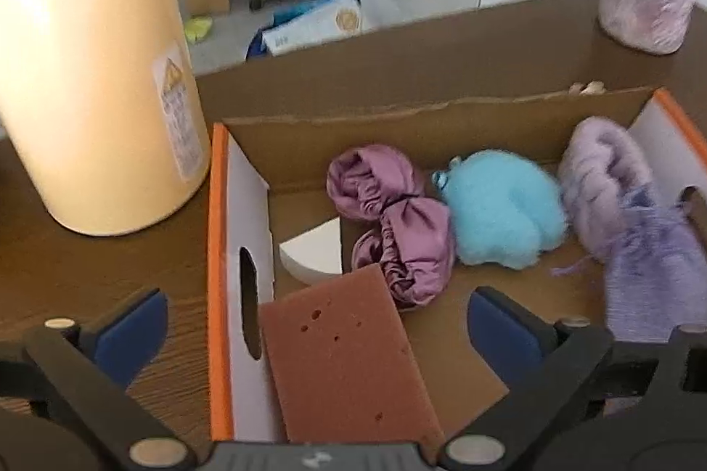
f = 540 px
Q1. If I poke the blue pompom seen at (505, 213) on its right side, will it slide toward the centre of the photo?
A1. yes

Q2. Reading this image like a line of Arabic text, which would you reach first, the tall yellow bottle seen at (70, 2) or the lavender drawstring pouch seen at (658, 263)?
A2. the lavender drawstring pouch

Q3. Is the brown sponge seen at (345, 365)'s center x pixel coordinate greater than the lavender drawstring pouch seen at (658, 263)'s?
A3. no

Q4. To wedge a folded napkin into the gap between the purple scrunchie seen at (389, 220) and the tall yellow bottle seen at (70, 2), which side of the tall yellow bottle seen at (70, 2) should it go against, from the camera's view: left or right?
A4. right

